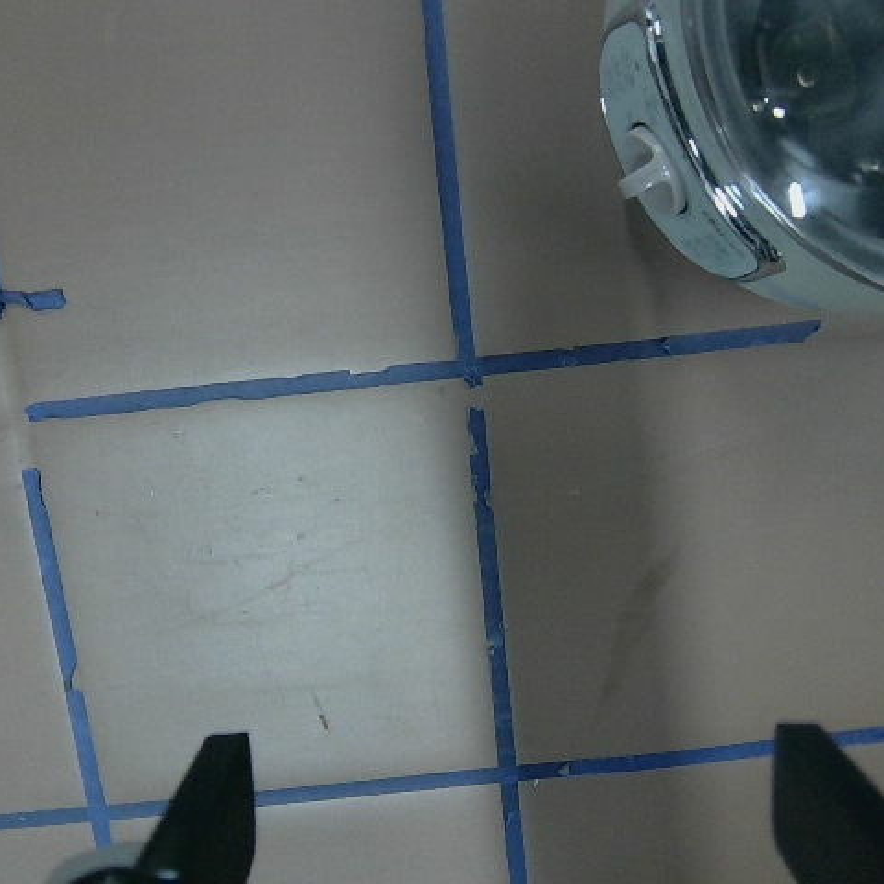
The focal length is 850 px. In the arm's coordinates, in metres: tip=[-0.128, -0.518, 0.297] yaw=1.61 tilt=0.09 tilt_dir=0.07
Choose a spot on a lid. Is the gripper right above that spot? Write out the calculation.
Lid: pixel (870, 115)
Spot straight below the gripper: (461, 443)
Offset right in the picture ≈ 0.178 m
Offset up in the picture ≈ 0.155 m
Picture right, in the arm's axes = (cos(yaw), sin(yaw)) = (cos(1.61), sin(1.61)) = (-0.039, 0.999)
Picture up, in the arm's axes = (-sin(yaw), cos(yaw)) = (-0.999, -0.039)
Move = offset right × picture right + offset up × picture up = 0.178 × (-0.039, 0.999) + 0.155 × (-0.999, -0.039) = (-0.162, 0.172) m
Goal = tip + move = (-0.128, -0.518) + (-0.162, 0.172) = (-0.290, -0.346) m
Distance to move = √((-0.162)² + 0.172²) = 0.236 m
Lined up (within 0.02 m)? 0.236 ≥ 0.02, so no
